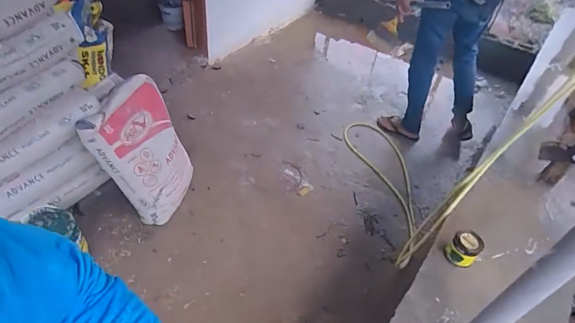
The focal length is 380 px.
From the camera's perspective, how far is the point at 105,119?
1.365 metres

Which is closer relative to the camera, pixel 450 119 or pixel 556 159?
pixel 556 159

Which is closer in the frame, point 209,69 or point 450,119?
point 450,119

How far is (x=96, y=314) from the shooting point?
1.142 feet

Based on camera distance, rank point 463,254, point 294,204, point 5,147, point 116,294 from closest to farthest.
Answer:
point 116,294, point 463,254, point 5,147, point 294,204

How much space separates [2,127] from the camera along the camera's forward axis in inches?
43.94

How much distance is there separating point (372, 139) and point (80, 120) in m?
1.483

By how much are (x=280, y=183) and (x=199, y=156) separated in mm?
438

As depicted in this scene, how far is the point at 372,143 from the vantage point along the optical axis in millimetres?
2165

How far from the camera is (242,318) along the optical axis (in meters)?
1.386

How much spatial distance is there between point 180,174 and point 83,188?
0.393 meters

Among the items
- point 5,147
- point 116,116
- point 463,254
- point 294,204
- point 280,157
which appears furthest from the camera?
point 280,157

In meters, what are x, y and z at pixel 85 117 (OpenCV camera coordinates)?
(-0.716, -0.155, 1.321)

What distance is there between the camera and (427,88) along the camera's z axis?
2010mm

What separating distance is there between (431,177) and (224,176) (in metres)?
1.071

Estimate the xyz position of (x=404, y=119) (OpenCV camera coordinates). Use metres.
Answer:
(0.651, -0.236, 2.204)

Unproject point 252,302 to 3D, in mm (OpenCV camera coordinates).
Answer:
(-133, 528, 1430)

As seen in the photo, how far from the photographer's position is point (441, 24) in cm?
169.8

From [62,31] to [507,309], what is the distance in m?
1.349

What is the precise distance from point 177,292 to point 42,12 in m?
1.038

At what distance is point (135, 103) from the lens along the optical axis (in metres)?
1.471

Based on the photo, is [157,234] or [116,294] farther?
[157,234]

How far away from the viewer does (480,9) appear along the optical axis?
1630 mm
